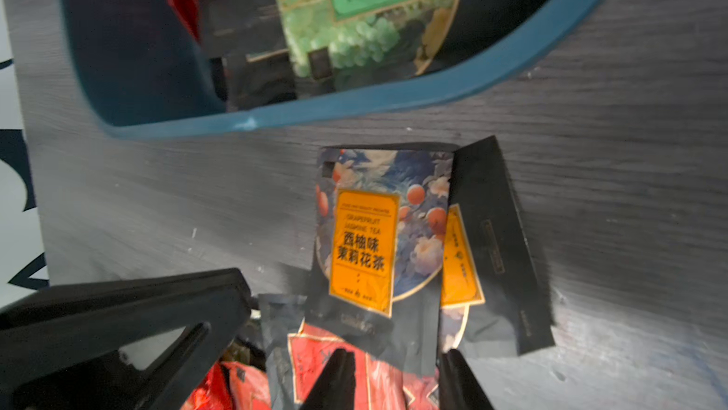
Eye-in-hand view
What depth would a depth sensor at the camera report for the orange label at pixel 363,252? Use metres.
~0.145 meters
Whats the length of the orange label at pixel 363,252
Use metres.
~0.050 meters
